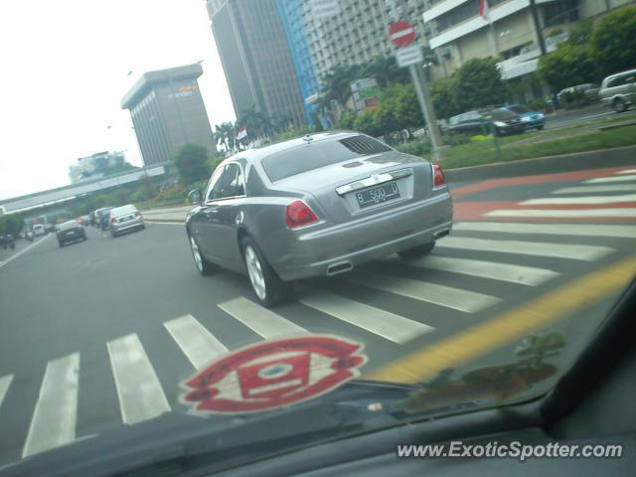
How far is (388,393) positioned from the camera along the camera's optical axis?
7.98 ft

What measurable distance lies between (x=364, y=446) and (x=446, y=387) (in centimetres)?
55

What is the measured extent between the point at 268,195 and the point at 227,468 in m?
4.18

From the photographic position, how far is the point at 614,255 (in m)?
5.42

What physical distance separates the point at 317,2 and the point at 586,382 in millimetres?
13538

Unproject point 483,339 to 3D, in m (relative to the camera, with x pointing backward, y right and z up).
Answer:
(-4.02, 1.08, -0.66)

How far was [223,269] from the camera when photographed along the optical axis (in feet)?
32.1

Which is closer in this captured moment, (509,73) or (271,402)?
(271,402)

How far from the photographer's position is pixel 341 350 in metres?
3.48

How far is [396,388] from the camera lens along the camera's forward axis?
2.51 m

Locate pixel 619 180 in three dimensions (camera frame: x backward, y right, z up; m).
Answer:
(-8.86, 4.34, 0.84)

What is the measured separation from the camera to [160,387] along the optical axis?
4.45m

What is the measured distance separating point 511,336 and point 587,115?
78.8 feet

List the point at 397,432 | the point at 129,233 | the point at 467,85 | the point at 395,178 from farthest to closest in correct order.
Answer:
the point at 467,85, the point at 129,233, the point at 395,178, the point at 397,432

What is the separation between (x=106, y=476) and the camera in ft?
7.00

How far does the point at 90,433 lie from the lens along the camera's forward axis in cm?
281

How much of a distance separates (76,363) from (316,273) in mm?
2423

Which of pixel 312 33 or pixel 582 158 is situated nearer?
pixel 582 158

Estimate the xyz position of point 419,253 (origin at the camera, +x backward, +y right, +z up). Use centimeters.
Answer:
(-731, 121, -18)

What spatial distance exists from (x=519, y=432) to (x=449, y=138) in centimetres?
2433

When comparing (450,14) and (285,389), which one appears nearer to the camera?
(285,389)

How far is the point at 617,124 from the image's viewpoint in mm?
13516

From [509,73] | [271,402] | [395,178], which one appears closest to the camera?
[271,402]
